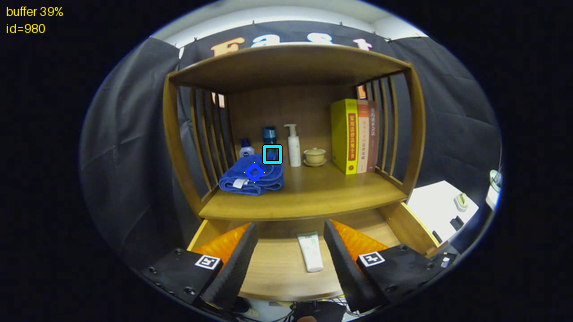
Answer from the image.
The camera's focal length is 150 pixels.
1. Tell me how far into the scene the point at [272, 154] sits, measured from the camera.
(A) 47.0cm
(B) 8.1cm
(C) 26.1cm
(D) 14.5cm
(A)
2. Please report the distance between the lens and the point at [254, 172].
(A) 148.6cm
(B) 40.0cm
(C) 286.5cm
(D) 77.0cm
(B)
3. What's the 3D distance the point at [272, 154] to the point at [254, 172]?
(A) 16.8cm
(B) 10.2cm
(B)
